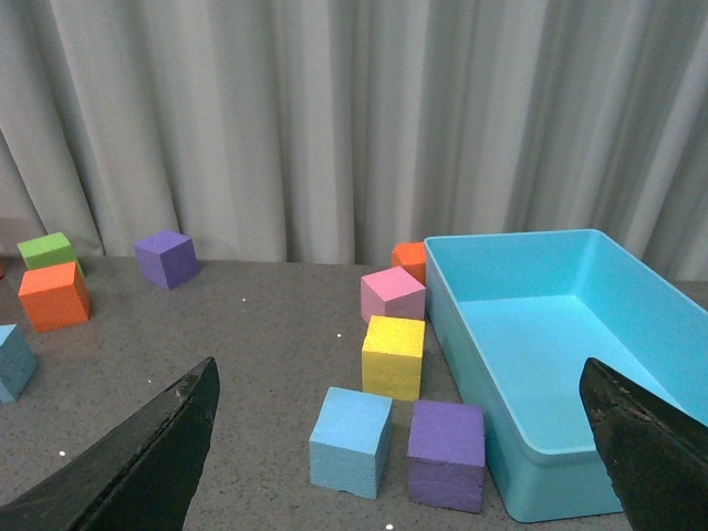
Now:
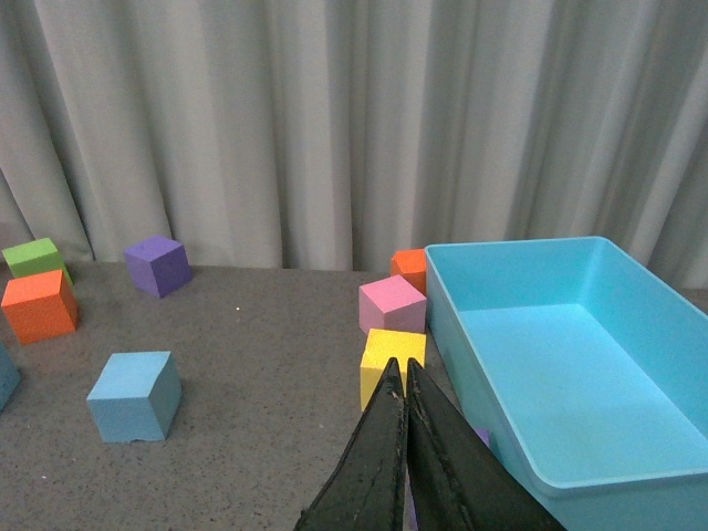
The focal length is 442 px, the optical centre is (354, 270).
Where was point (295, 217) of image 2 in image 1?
[299, 212]
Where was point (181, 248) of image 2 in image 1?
[189, 242]
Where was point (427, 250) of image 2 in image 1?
[426, 243]
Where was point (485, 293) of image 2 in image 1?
[483, 284]
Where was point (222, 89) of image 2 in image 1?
[229, 87]
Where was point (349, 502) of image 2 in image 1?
on the gripper
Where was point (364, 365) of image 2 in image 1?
[365, 349]
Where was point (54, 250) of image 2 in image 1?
[67, 244]
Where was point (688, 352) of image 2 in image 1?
[677, 337]
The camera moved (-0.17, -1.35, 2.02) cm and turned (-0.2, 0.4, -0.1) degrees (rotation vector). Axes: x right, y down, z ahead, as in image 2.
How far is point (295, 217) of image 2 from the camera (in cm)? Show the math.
Same point in image 1: (299, 212)
Lens distortion: small
Without the rotation = (299, 212) rotated by (0.2, -0.4, 0.1) degrees = (296, 210)
Disparity in y = 210 - 217 = -7 px, too small to triangulate
Depth by eye: about 67.2 cm
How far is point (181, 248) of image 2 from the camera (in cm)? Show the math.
Same point in image 1: (189, 242)
Lens distortion: small
Without the rotation = (189, 242) rotated by (0.2, -0.4, 0.1) degrees = (185, 240)
Disparity in y = 240 - 248 = -8 px, too small to triangulate
Depth by eye: about 63.1 cm
